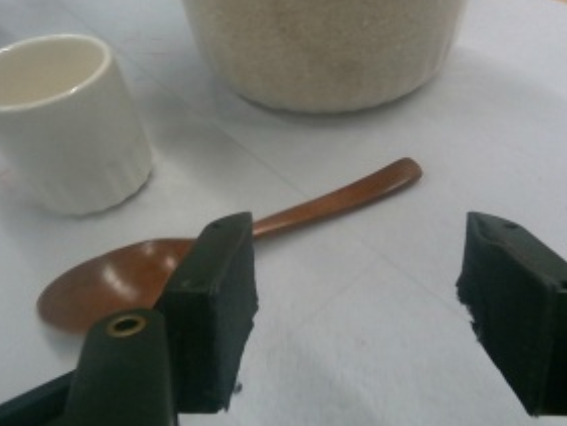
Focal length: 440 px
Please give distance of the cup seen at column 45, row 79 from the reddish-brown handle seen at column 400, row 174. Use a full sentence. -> The straight-line distance between the cup seen at column 45, row 79 and the reddish-brown handle seen at column 400, row 174 is 18.5cm.
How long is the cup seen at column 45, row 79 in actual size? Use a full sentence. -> The object referred to as the cup seen at column 45, row 79 is roughly 8.5cm long.
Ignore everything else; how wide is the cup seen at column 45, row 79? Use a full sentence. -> The real width of the cup seen at column 45, row 79 is roughly 5.9cm.
